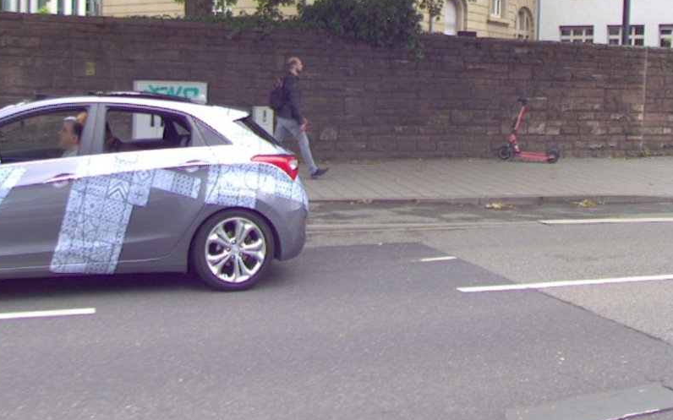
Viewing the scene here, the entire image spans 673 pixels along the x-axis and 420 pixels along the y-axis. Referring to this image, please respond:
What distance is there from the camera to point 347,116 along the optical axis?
15.1m

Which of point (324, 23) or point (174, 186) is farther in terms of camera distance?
point (324, 23)

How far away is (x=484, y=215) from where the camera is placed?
10.5 metres

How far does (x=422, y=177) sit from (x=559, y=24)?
2969 centimetres

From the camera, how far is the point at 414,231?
921 cm

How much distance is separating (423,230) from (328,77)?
6.07m

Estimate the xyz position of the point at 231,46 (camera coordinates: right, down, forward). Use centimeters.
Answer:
(-180, -267, 1401)

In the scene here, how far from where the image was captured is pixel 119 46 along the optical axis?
43.6ft

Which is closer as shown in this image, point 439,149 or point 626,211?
point 626,211

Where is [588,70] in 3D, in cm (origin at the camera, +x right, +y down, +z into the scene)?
(513, -274, 1714)

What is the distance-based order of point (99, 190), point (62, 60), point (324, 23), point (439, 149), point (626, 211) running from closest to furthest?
1. point (99, 190)
2. point (626, 211)
3. point (62, 60)
4. point (324, 23)
5. point (439, 149)

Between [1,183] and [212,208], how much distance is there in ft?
4.96

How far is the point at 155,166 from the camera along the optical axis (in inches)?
241

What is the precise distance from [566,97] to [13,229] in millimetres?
13395

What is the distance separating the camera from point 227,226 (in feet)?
20.8

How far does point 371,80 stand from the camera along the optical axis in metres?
15.2

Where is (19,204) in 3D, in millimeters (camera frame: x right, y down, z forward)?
(-2219, -35, 5810)

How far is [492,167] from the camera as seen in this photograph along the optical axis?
14.8 meters

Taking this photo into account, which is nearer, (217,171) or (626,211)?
(217,171)

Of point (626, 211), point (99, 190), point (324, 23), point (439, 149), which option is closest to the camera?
point (99, 190)

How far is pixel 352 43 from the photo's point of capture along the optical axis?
588 inches

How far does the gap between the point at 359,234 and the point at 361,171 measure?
4.92m

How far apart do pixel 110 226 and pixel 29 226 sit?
21.8 inches
